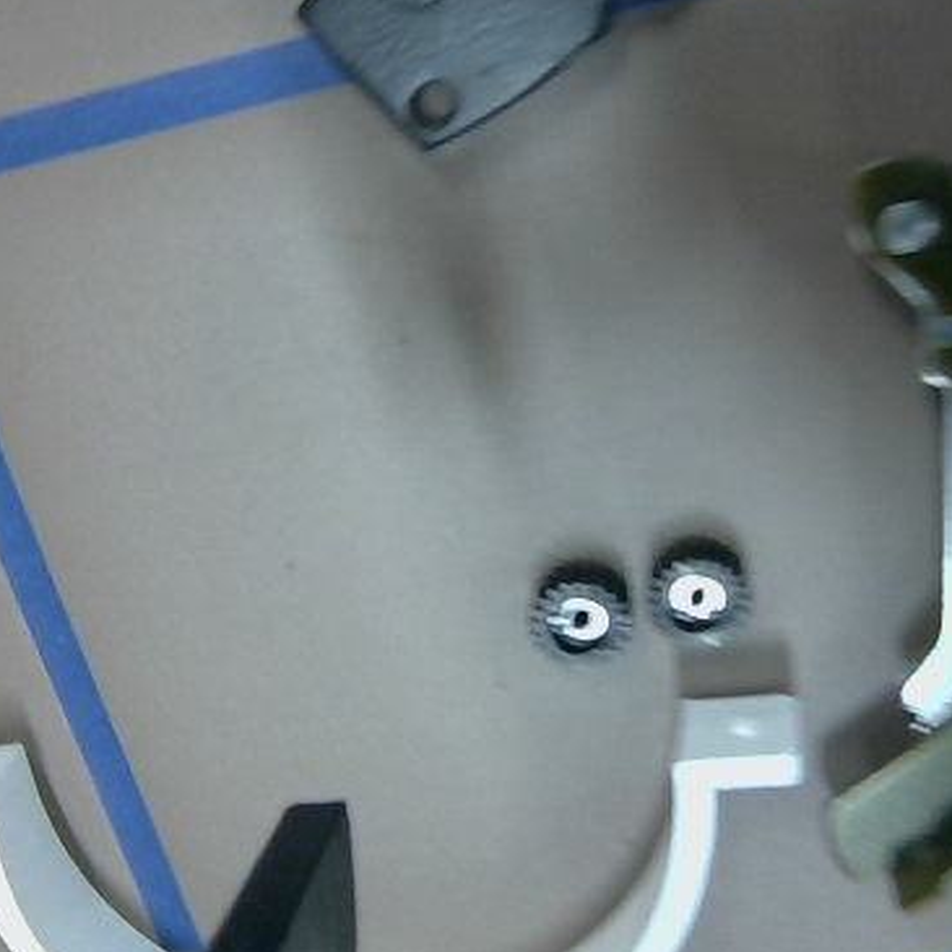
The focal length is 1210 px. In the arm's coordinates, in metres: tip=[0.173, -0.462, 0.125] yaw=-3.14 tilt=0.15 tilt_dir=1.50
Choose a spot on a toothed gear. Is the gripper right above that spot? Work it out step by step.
Toothed gear: pixel (578, 612)
Where the gripper would land: (684, 545)
Gap right in the image ≈ -0.023 m
Gap up in the image ≈ -0.015 m
Image right, in the arm's axes = (cos(yaw), sin(yaw)) = (cos(-3.14), sin(-3.14)) = (-1.000, -0.002)
Image up, in the arm's axes = (-sin(yaw), cos(yaw)) = (0.002, -1.000)
Move = gap right · image right + gap up · image up = -0.023 · (-1.000, -0.002) + (-0.015) · (0.002, -1.000) = (0.023, 0.015) m
Target = tip + move = (0.173, -0.462) + (0.023, 0.015) = (0.196, -0.447) m
Length of the move = √(0.023² + 0.015²) = 0.027 m
Lined up (within 0.02 m)? 0.027 ≥ 0.02, so no
